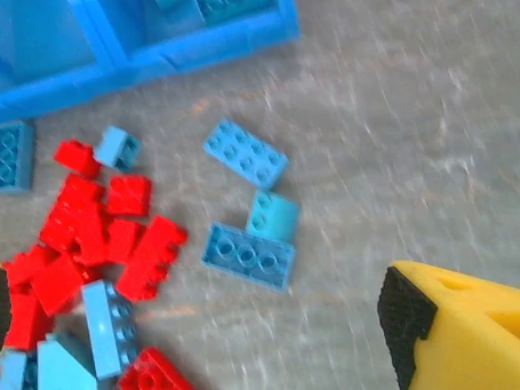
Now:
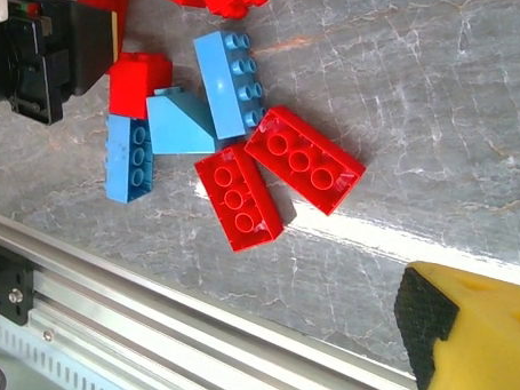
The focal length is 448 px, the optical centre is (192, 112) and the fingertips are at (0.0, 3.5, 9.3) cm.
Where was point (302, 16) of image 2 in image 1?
[191, 289]
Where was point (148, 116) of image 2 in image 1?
[37, 358]
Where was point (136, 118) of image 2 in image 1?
[30, 356]
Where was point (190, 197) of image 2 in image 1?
out of view
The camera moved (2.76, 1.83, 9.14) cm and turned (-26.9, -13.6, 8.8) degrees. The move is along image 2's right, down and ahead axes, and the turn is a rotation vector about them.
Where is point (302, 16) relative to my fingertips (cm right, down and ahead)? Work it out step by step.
Same point in image 1: (191, 289)
Lens distortion: small
Without the rotation = (191, 289) rotated by (26.9, 13.6, -8.8) degrees = (308, 62)
Parallax in y = 62 - 16 = 46 px
Pixels from centre = 62 - 112 = -50 px
Depth = (focal length * move down - pixels from centre * move ahead) / parallax = (448 * 1.83 - (-50) * 9.14) / 46 = (819.84 - (-457)) / 46 = 1276.84 / 46 = 27.8 cm
Right of the camera = (x - centre x) * depth / focal length = (302 - 192) * 27.8 / 448 = 6.8 cm
Down from the camera = (y - centre y) * depth / focal length = (16 - 112) * 27.8 / 448 = -6.0 cm
From the fingertips = (right, down, depth) - fingertips = (6.8, -6.0, 27.8) - (0.0, 3.5, 9.3) = (6.8, -9.5, 18.5) cm
Between the fingers? no
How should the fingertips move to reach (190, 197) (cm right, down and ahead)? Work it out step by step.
Same point in image 1: out of view, so can't triangulate
Depth ~ 32.9 cm
Right of the camera = (x - centre x) * depth / focal length = (190 - 192) * 32.9 / 448 = -0.1 cm
Down from the camera = (y - centre y) * depth / focal length = (197 - 112) * 32.9 / 448 = 6.2 cm
From the fingertips = (right, down, depth) - fingertips = (-0.1, 6.2, 32.9) - (0.0, 3.5, 9.3) = (-0.1, 2.7, 23.6) cm
Between the fingers? no
